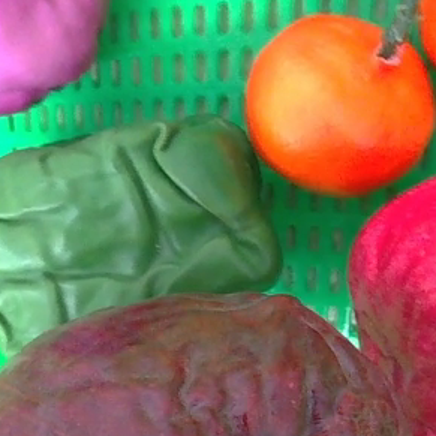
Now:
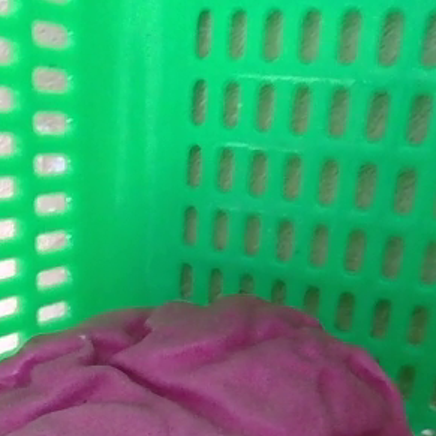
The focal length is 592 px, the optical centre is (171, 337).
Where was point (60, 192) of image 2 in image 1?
out of view
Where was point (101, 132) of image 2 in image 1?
out of view
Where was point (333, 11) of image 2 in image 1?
out of view
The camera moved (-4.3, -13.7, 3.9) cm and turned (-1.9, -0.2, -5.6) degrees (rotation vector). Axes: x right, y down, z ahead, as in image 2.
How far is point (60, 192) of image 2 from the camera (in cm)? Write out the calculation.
Same point in image 1: out of view, so can't triangulate
Depth by eye ~ 11.0 cm
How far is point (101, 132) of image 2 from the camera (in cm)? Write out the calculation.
Same point in image 1: out of view, so can't triangulate
Depth by eye ~ 11.1 cm
